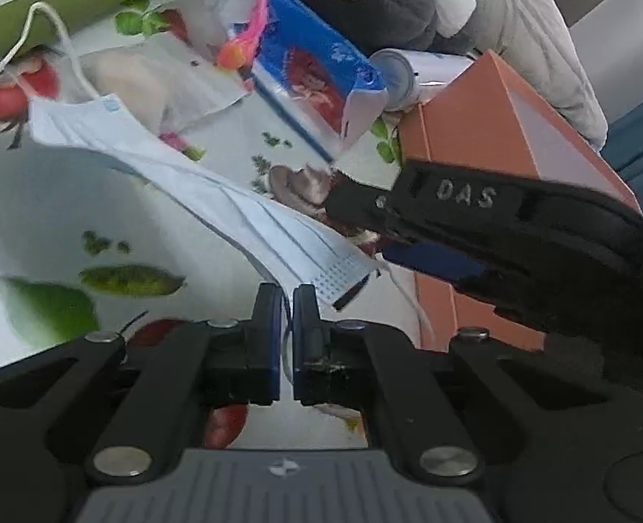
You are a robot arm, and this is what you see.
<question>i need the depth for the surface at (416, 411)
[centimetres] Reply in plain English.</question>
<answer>In camera coordinates, the surface at (416, 411) has a depth of 7.5 centimetres.</answer>
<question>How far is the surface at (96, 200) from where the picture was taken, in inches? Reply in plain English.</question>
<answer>The surface at (96, 200) lies at roughly 10.4 inches from the camera.</answer>
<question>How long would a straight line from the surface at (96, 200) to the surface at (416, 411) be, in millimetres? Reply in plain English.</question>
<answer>Measured in 3D, the distance from the surface at (96, 200) to the surface at (416, 411) is 233 millimetres.</answer>
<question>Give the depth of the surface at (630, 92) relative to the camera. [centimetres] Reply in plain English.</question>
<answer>From the viewpoint of this photo, the surface at (630, 92) is 222.5 centimetres away.</answer>
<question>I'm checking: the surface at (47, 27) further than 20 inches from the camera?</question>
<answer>No.</answer>
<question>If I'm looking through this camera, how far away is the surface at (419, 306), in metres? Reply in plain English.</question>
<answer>The surface at (419, 306) has a depth from the camera of 0.406 metres.</answer>
